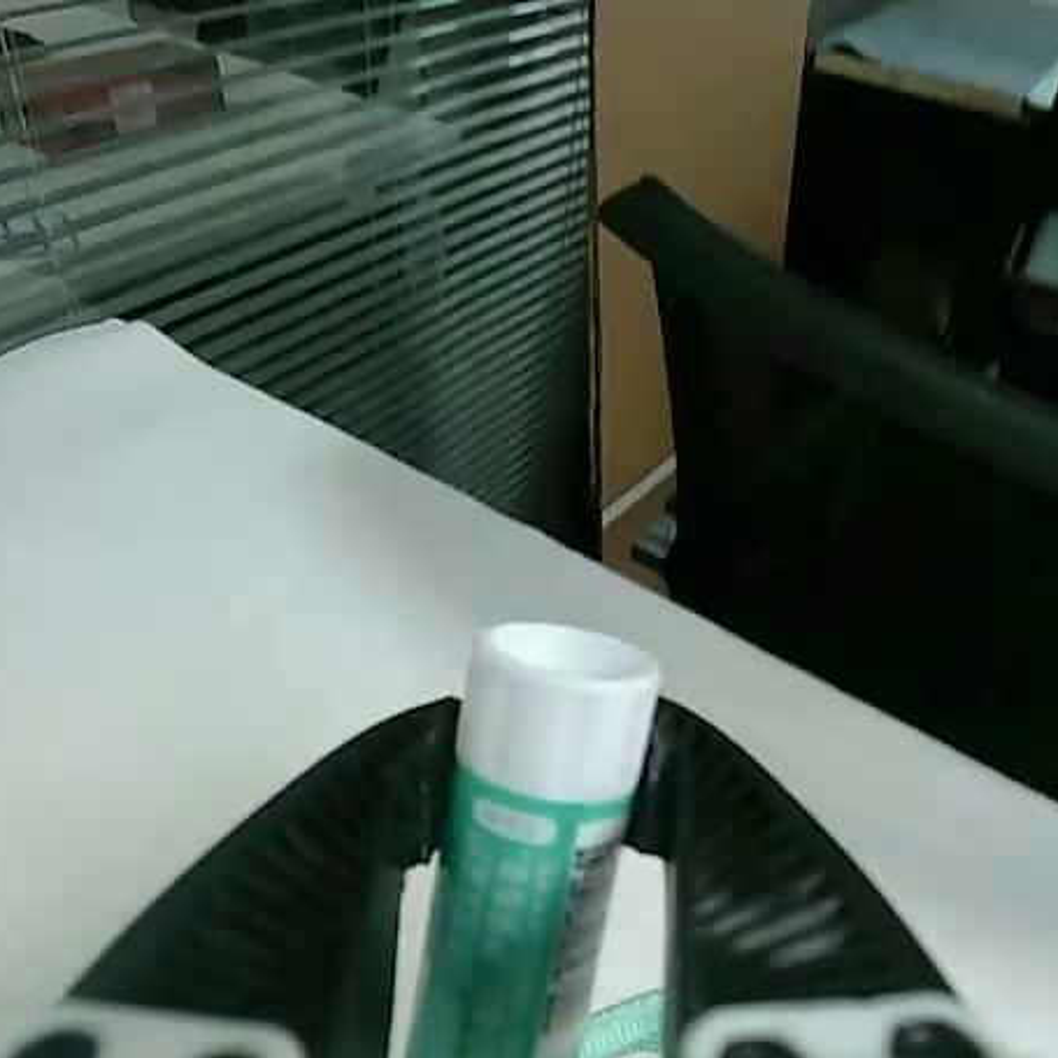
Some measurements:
Q: From the glue stick at (x=559, y=698), how far is the small box at (x=63, y=105) in inches? Use a full sentence.
A: distance from the glue stick at (x=559, y=698) to the small box at (x=63, y=105) is roughly 28.3 inches
Q: Estimate depth: the small box at (x=63, y=105). (Unit: inches) Use a full sentence.
A: The depth of the small box at (x=63, y=105) is 26.8 inches.
Q: Estimate the physical length of the small box at (x=63, y=105) from the picture. (Unit: inches) Use a full sentence.
A: From one end to the other, the small box at (x=63, y=105) is roughly 6.3 inches.
